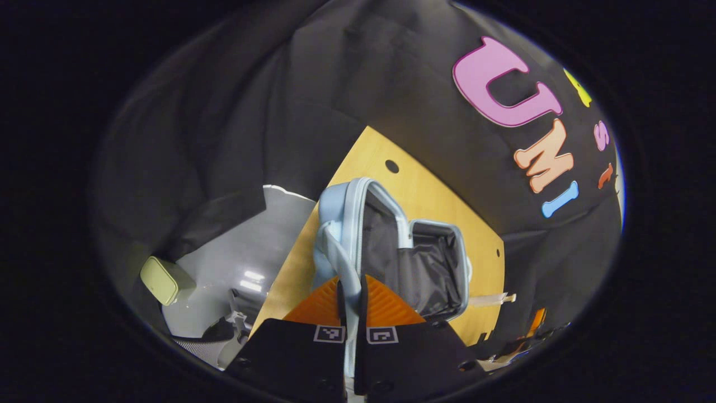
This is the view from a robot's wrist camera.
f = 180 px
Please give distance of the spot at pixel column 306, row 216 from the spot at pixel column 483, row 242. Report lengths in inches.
I'd say 38.5 in.
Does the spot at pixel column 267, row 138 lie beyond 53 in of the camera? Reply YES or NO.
NO
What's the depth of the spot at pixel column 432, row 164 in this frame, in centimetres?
Looks like 62.3 cm.
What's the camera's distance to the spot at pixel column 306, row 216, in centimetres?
It's roughly 103.1 cm from the lens.
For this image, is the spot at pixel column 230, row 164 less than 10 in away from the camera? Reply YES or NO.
NO
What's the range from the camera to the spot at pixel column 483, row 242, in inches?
27.2 in or so.
